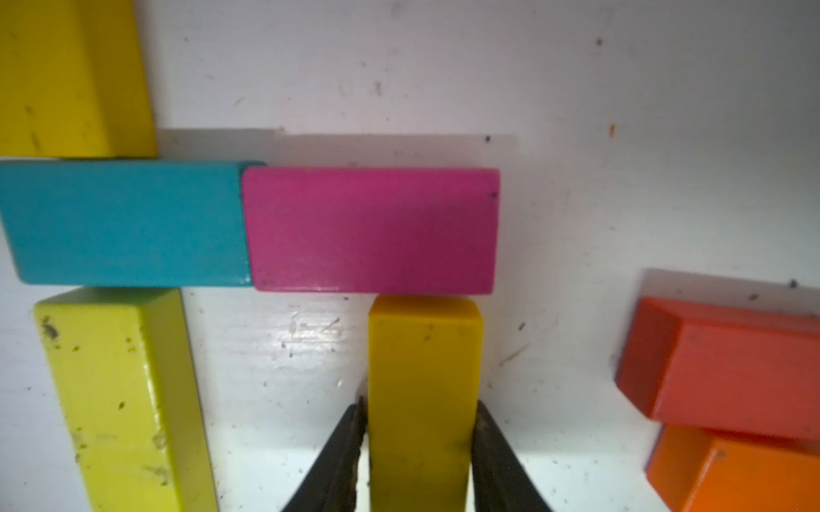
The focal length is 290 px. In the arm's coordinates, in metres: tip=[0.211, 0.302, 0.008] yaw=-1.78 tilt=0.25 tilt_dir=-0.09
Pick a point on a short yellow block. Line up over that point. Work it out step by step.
Short yellow block: pixel (423, 355)
Where the gripper would land: (410, 418)
Gap right in the image ≈ 0.003 m
Gap up in the image ≈ 0.030 m
Image right, in the arm's axes = (cos(yaw), sin(yaw)) = (cos(-1.78), sin(-1.78)) = (-0.208, -0.978)
Image up, in the arm's axes = (-sin(yaw), cos(yaw)) = (0.978, -0.208)
Move = gap right × image right + gap up × image up = 0.003 × (-0.208, -0.978) + 0.030 × (0.978, -0.208) = (0.029, -0.009) m
Target = tip + move = (0.211, 0.302) + (0.029, -0.009) = (0.240, 0.293) m
Distance to move = √(0.029² + (-0.009)²) = 0.030 m
Already lined up (within 0.02 m)? 0.030 ≥ 0.02, so no
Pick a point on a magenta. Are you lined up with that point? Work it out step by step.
Magenta: pixel (370, 229)
Where the gripper would land: (410, 418)
Gap right in the image ≈ -0.010 m
Gap up in the image ≈ 0.060 m
Image right, in the arm's axes = (cos(yaw), sin(yaw)) = (cos(-1.78), sin(-1.78)) = (-0.208, -0.978)
Image up, in the arm's axes = (-sin(yaw), cos(yaw)) = (0.978, -0.208)
Move = gap right × image right + gap up × image up = -0.010 × (-0.208, -0.978) + 0.060 × (0.978, -0.208) = (0.061, -0.003) m
Target = tip + move = (0.211, 0.302) + (0.061, -0.003) = (0.272, 0.299) m
Distance to move = √(0.061² + (-0.003)²) = 0.061 m
Lined up (within 0.02 m)? 0.061 ≥ 0.02, so no
